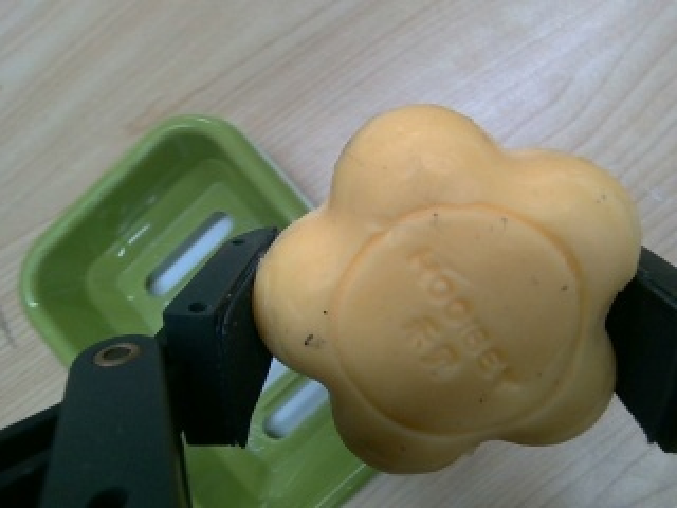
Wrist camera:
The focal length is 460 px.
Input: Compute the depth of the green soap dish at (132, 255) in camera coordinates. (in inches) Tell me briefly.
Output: 7 in or so.
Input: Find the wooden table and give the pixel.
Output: (675, 117)
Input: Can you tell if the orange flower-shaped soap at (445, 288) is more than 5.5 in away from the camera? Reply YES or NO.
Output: NO
